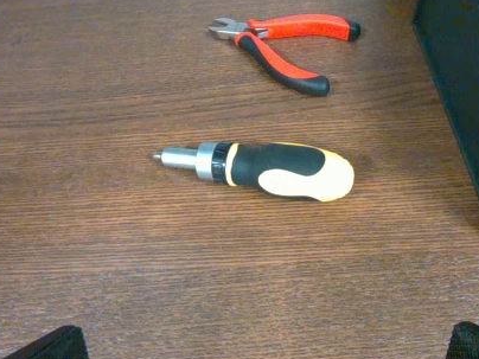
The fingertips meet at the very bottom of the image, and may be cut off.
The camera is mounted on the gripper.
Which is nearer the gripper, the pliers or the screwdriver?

the screwdriver

